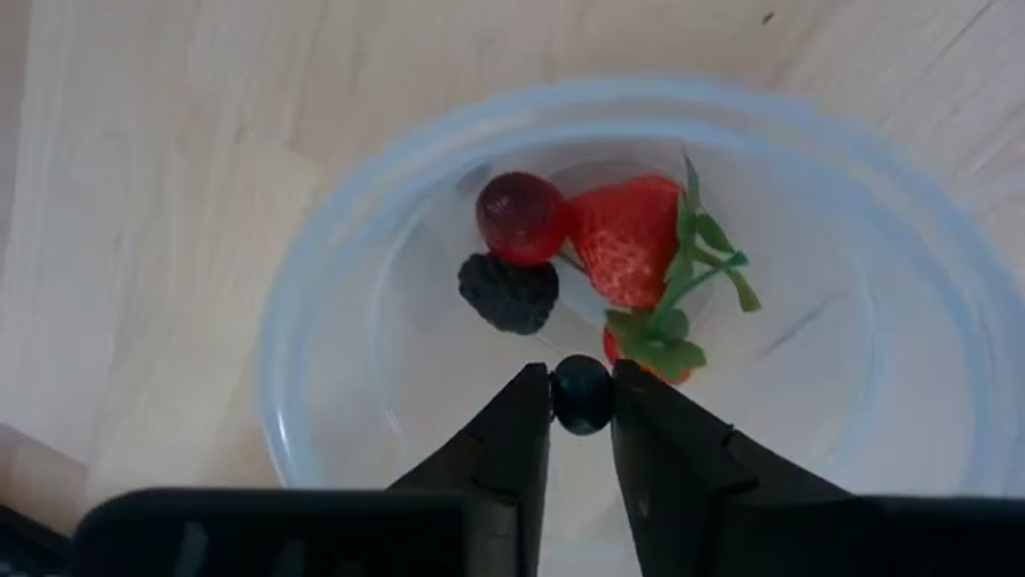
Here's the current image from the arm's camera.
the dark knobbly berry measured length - 0.026m.
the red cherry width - 0.022m.
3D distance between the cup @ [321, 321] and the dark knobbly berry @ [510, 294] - 0.080m.
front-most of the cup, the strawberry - The strawberry.
